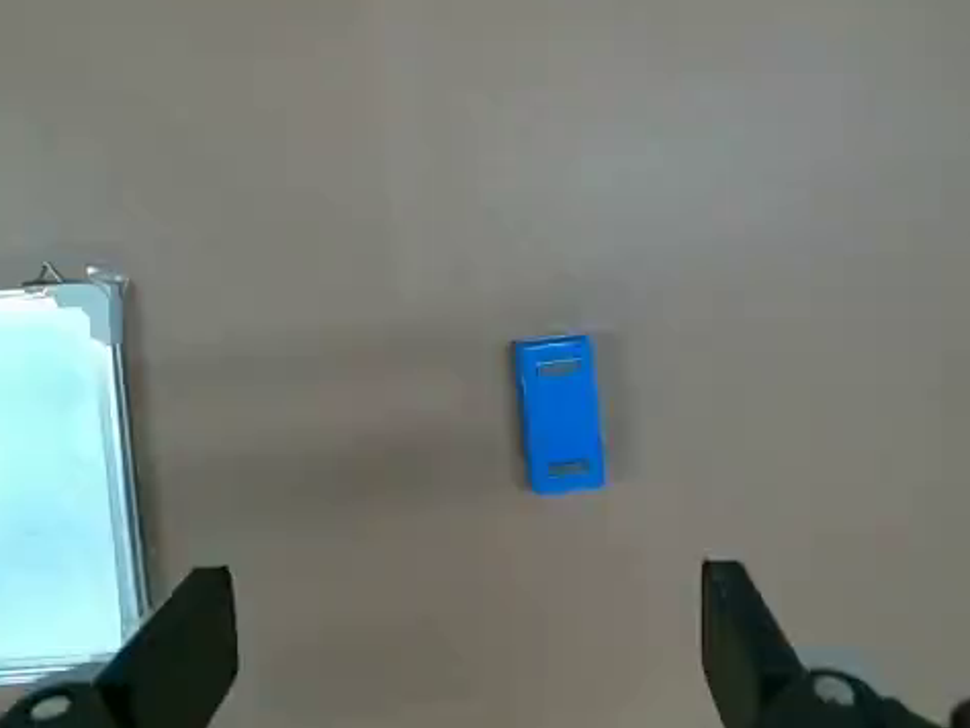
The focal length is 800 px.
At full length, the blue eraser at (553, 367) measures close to 10.8 centimetres.
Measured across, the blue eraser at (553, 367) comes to 5.3 centimetres.
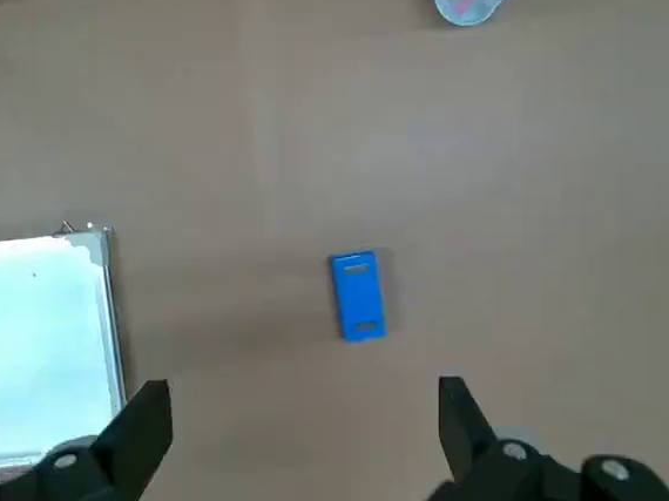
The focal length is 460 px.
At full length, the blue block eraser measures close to 10.8 centimetres.
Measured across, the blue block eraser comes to 5.5 centimetres.
